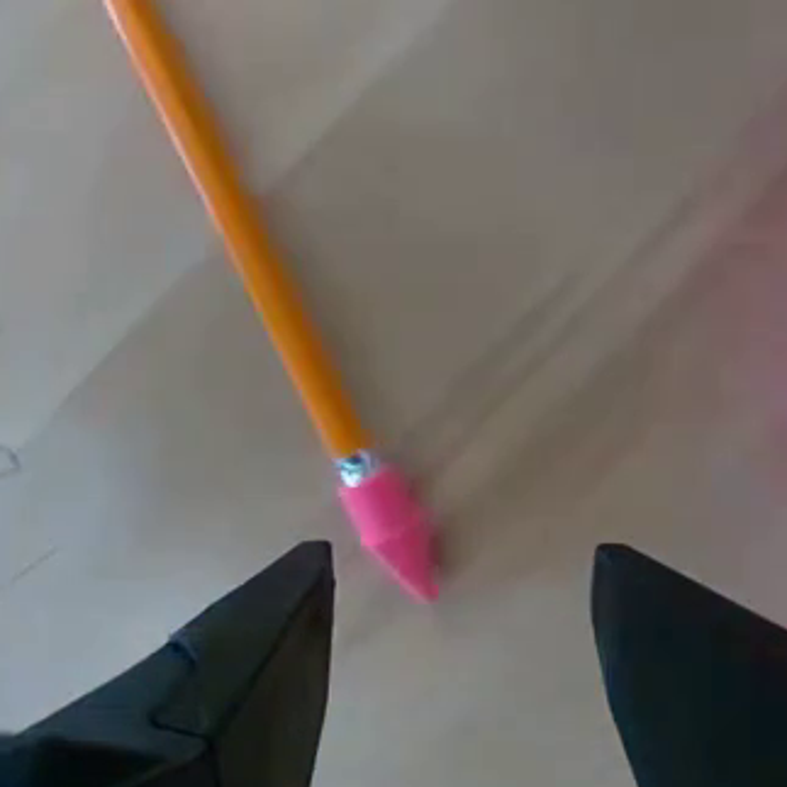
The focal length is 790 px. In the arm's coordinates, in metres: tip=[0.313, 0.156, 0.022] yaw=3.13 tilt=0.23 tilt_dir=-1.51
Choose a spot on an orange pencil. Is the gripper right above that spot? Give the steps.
Orange pencil: pixel (376, 495)
Going straight down, the gripper lands at: (464, 524)
Error right in the image ~ -0.016 m
Error up in the image ~ 0.006 m
Image right, in the arm's axes = (cos(yaw), sin(yaw)) = (cos(3.13), sin(3.13)) = (-1.000, 0.012)
Image up, in the arm's axes = (-sin(yaw), cos(yaw)) = (-0.012, -1.000)
Move = error right * image right + error up * image up = -0.016 * (-1.000, 0.012) + 0.006 * (-0.012, -1.000) = (0.016, -0.006) m
New position = tip + move = (0.313, 0.156) + (0.016, -0.006) = (0.329, 0.150) m
Length of the move = sqrt(0.016**2 + (-0.006)**2) = 0.017 m
Lined up (within 0.02 m)? 0.017 < 0.02, so yes
